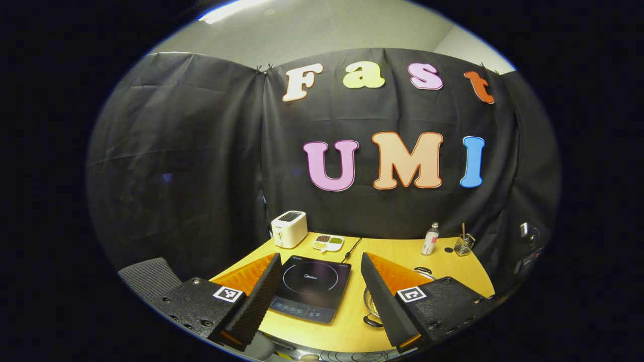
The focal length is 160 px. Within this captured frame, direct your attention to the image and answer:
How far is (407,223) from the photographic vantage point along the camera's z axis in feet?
2.394

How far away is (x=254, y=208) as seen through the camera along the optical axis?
1.005 m

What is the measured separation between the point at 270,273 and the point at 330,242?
73.8cm

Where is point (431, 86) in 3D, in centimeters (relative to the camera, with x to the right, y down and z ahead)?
(54.5, -55.4, 50.9)

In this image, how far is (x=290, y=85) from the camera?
824mm

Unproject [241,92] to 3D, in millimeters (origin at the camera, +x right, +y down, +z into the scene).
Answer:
(-524, -685, 786)

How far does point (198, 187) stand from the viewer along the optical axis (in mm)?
637

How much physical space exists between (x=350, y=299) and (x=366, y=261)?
44.1 cm

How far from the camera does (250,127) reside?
2.963ft

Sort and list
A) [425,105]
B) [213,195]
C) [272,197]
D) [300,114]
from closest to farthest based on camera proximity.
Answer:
[425,105], [213,195], [300,114], [272,197]

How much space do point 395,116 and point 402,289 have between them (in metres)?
0.768

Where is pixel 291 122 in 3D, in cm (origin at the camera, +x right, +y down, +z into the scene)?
(-18.0, -41.5, 86.6)

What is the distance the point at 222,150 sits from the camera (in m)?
0.752

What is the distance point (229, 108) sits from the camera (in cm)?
74.2

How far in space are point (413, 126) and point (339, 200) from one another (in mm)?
563

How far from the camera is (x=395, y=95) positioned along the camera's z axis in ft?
1.982

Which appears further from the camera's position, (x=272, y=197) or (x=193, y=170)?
(x=272, y=197)

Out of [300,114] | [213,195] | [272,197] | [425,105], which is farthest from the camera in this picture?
[272,197]

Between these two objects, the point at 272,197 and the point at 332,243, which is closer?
the point at 332,243

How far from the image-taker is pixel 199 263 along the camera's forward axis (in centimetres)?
58.4

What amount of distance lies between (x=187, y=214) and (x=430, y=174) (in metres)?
1.194

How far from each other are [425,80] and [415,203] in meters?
0.724
